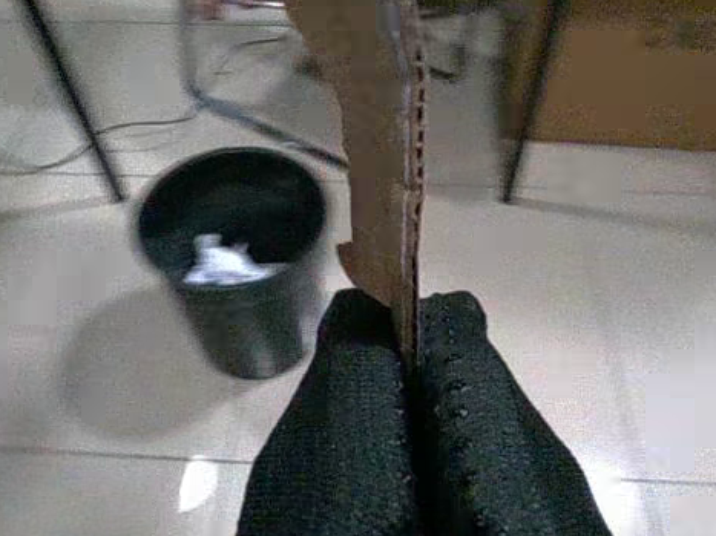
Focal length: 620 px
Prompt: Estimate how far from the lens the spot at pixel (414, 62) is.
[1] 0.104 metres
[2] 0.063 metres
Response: 2

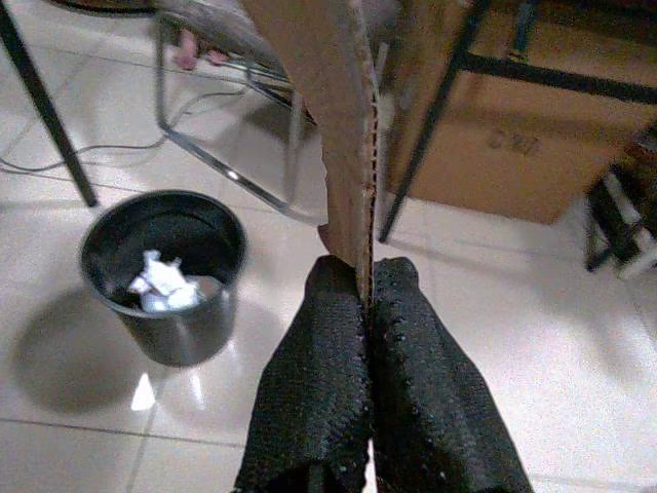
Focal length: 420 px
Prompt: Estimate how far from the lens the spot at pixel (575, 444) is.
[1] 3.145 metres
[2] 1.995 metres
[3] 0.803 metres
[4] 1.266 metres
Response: 3

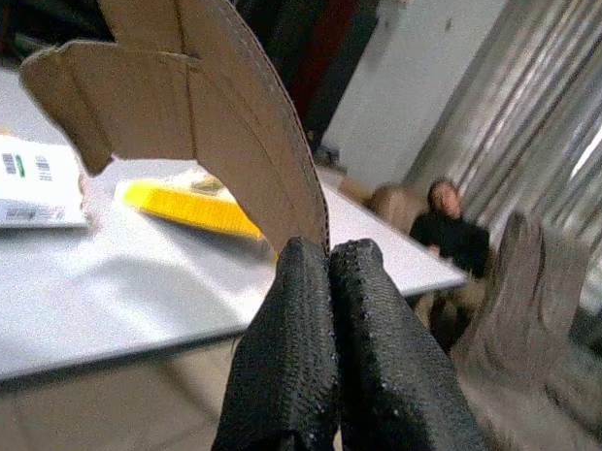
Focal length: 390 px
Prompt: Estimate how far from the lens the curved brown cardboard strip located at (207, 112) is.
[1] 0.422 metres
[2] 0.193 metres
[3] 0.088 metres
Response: 2

